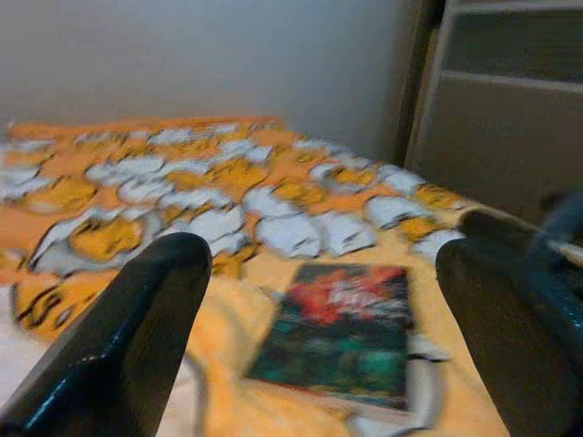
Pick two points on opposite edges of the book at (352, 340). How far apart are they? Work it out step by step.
Physical size ≈ 13.4 cm
Edges: (266, 337), (406, 343)
Apparent size = √((406 − 266)² + (343 − 337)²) = 140 px
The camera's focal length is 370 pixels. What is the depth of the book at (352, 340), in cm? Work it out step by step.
Distance = focal length × physical size / apparent size = 370 × 13.4 / 140 = 35.4 cm
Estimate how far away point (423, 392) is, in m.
0.301
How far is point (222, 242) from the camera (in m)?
0.542
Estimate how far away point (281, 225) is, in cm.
60.4
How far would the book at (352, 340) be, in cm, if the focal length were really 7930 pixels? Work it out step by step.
Distance = focal length × physical size / apparent size = 7930 × 13.4 / 140 = 759.0 cm
